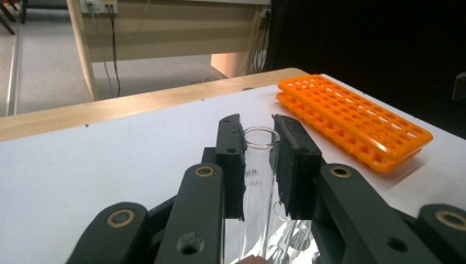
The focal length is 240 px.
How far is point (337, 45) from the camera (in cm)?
125.1
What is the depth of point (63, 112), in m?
0.403
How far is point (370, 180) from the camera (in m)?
0.337
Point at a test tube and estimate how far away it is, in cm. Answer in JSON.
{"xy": [253, 229], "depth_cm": 9.8}
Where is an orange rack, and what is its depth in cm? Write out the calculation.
Location: (376, 134)
Opposite edges: (278, 86), (412, 156)
Apparent size = sqrt((412 - 278)^2 + (156 - 86)^2) = 151 px
True size: about 23.9 cm
Distance = focal length * true size / apparent size = 240 * 23.9 / 151 = 38.0 cm
